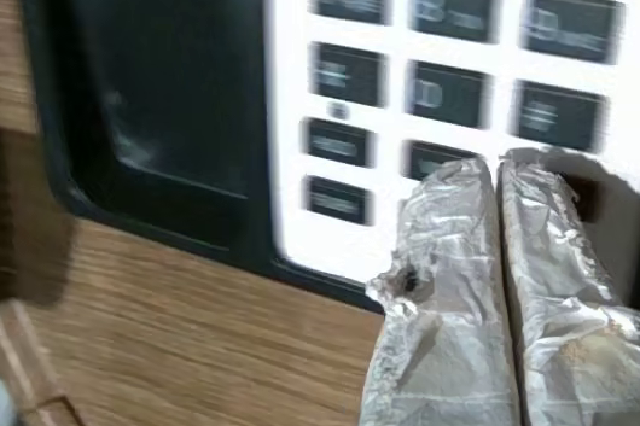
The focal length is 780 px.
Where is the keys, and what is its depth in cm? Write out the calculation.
Location: (452, 7)
Opposite edges: (414, 2), (492, 13)
Size in pixels = √((492 - 414)² + (13 - 2)²) = 79 px
Actual size ≈ 1.4 cm
Depth = focal length · actual size / size in pixels = 780 · 1.4 / 79 = 13.8 cm
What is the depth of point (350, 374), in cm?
21.1
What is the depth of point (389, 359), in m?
0.094
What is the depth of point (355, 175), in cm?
15.4
